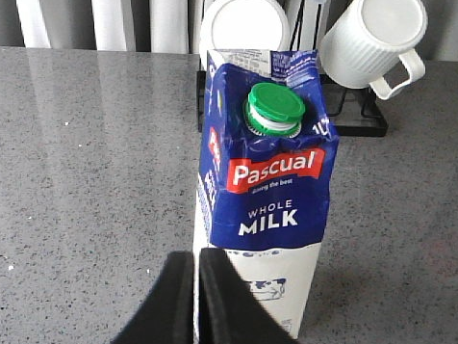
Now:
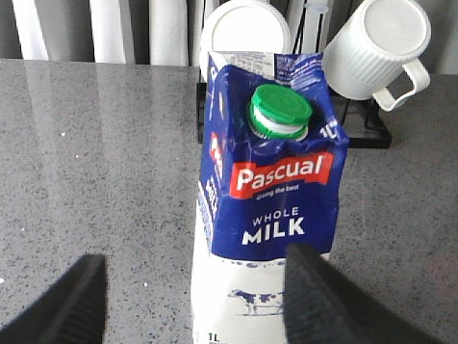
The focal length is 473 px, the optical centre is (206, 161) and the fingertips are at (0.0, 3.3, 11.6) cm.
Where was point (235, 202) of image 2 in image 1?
[231, 196]
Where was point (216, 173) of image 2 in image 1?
[215, 167]
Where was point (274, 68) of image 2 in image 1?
[270, 66]
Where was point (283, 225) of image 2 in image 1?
[277, 217]
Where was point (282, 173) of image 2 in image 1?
[276, 168]
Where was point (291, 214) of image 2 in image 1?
[284, 206]
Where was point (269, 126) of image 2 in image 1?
[264, 124]
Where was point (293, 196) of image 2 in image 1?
[287, 189]
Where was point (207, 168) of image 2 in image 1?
[206, 160]
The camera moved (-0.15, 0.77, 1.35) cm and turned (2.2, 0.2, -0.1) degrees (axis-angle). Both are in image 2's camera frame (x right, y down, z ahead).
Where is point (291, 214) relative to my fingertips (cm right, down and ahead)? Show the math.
Same point in image 1: (284, 206)
Lens distortion: small
Corrected for the turn = (284, 206) rotated by (-2.2, -0.2, 0.1) degrees = (283, 225)
Disparity in y = 225 − 214 = 11 px
Pixels from centre = 225 − 161 = 64 px
Depth = (focal length × move down − pixels from centre × move ahead) ÷ disparity = (473 × 0.77 − 64 × 1.35) ÷ 11 = (364.21 − 86.4) ÷ 11 = 277.81 ÷ 11 = 25.3 cm
Right of the camera = (x − centre x) × depth ÷ focal length = (291 − 206) × 25.3 ÷ 473 = 4.5 cm
Down from the camera = (y − centre y) × depth ÷ focal length = (214 − 161) × 25.3 ÷ 473 = 2.8 cm
Offset = (right, down, depth) − fingertips = (4.5, 2.8, 25.3) − (0.0, 3.3, 11.6) = (4.5, -0.5, 13.7) cm
Would closing now pinch that exact spot? no
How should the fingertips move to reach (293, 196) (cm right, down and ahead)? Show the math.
Same point in image 1: (287, 189)
Lens distortion: small, but the parallax is too slight for a reliable depth
Estimated depth ≈ 24.5 cm
Right of the camera = (x − centre x) × depth ÷ focal length = (293 − 206) × 24.5 ÷ 473 = 4.5 cm
Down from the camera = (y − centre y) × depth ÷ focal length = (196 − 161) × 24.5 ÷ 473 = 1.8 cm
Offset = (right, down, depth) − fingertips = (4.5, 1.8, 24.5) − (0.0, 3.3, 11.6) = (4.5, -1.5, 12.9) cm
Would closing now pinch that exact spot? no
